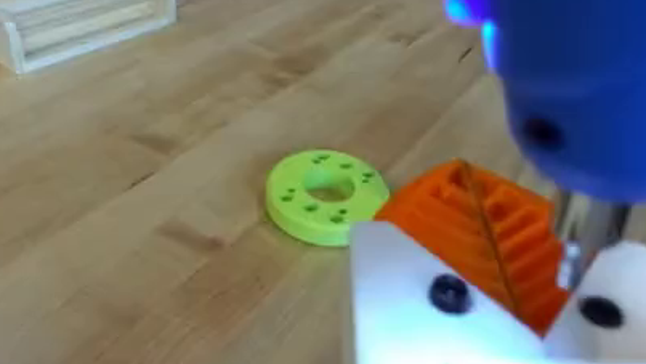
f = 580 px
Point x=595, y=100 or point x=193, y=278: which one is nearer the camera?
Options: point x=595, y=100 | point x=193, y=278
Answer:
point x=595, y=100
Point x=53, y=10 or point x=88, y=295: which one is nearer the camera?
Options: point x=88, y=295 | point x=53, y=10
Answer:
point x=88, y=295
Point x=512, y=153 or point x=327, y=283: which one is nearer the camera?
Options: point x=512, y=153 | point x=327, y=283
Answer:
point x=327, y=283
